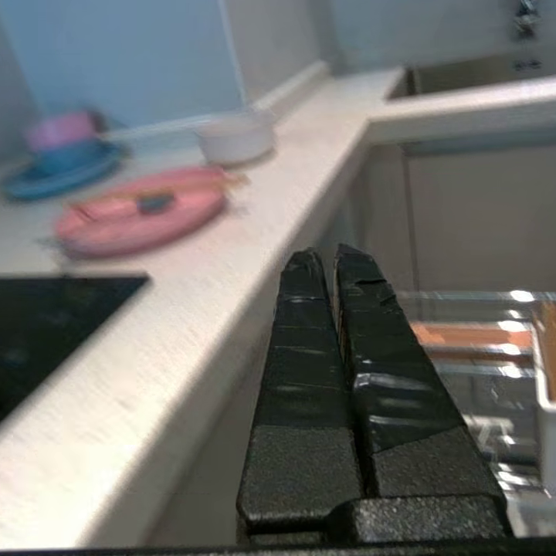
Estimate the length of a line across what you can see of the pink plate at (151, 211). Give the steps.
Physical span ≈ 17.4 cm
Opposite edges: (59, 242), (221, 188)
Span in the image = sqrt((221 - 59)^2 + (242 - 188)^2) = 171 px
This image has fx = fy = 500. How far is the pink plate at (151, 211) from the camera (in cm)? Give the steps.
Depth = focal length * physical span / span in the image = 500 * 17.4 / 171 = 50.9 cm
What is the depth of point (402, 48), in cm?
124.9
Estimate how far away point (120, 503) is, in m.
0.241
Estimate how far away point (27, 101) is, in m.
0.904
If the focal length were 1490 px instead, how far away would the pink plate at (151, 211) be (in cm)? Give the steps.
Depth = focal length * physical span / span in the image = 1490 * 17.4 / 171 = 151.6 cm
